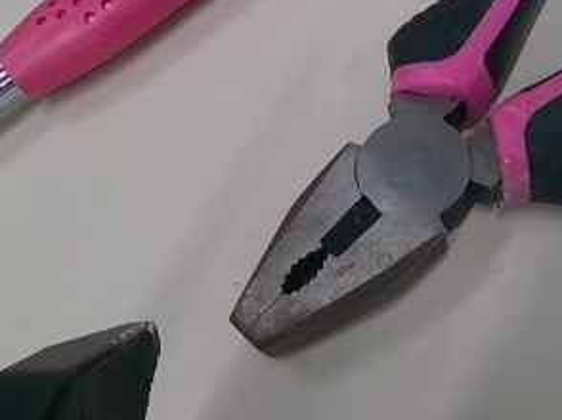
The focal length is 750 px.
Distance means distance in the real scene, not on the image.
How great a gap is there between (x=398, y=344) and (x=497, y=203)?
33mm

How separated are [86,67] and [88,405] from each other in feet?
0.377

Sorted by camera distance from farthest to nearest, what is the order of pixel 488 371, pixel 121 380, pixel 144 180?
pixel 144 180 > pixel 488 371 > pixel 121 380

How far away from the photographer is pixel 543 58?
0.520 feet

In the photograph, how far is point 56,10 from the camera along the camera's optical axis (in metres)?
0.175

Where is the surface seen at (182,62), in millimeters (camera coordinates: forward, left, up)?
(180, 22, 34)

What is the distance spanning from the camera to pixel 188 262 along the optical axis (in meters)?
0.160

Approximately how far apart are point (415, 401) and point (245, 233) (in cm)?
5.0

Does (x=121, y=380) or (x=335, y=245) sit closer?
(x=121, y=380)

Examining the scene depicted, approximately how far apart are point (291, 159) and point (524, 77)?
0.172 ft

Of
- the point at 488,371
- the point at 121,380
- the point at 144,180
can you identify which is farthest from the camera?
the point at 144,180

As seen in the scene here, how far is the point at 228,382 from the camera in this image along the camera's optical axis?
0.146 m

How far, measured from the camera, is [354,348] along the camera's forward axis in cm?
14.2

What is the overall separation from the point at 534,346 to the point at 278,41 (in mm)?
91

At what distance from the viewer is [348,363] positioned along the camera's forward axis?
14.1cm

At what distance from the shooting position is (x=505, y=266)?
141 mm

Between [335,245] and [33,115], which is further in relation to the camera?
[33,115]

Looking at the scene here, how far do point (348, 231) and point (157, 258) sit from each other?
4.7 centimetres

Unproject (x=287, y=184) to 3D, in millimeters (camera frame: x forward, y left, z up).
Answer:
(161, -2, 5)

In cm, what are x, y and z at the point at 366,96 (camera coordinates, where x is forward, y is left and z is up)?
(16.4, -1.9, 2.4)

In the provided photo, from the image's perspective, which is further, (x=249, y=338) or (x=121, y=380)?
(x=249, y=338)

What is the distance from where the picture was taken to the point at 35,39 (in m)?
0.174

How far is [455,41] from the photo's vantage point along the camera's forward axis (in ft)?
0.468
